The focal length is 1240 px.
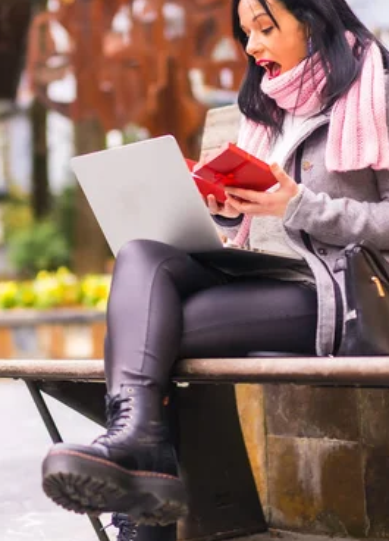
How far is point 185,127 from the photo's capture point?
1056cm

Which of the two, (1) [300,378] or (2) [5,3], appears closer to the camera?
(1) [300,378]

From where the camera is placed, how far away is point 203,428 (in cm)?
367

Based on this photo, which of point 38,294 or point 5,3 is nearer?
point 38,294

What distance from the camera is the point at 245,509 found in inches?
153

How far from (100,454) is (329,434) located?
4.82 ft

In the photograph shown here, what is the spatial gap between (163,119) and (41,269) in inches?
209

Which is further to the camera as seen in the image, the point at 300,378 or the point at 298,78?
the point at 298,78

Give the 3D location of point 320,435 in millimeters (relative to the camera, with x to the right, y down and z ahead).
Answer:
(388, 507, 3844)

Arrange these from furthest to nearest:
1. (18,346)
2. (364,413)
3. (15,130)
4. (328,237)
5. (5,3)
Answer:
(15,130) > (5,3) > (18,346) > (364,413) > (328,237)

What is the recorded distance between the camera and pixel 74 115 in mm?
10634

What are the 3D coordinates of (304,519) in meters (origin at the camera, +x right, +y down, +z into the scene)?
(0.34, 0.77, 3.90)

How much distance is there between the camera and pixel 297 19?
319 cm

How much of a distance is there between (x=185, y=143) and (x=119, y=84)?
0.82 metres

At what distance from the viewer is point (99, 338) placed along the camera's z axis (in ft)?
33.0

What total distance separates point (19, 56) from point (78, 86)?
31.7 ft

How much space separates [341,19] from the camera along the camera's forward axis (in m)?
3.22

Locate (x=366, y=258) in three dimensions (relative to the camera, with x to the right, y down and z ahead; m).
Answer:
(0.37, -0.03, 2.71)

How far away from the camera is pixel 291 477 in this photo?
395 centimetres

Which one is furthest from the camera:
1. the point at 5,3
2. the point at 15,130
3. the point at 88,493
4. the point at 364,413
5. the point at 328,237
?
the point at 15,130

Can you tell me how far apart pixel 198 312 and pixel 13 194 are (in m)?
24.0

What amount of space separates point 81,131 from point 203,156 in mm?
8744

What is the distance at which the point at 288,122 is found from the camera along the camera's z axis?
11.0ft
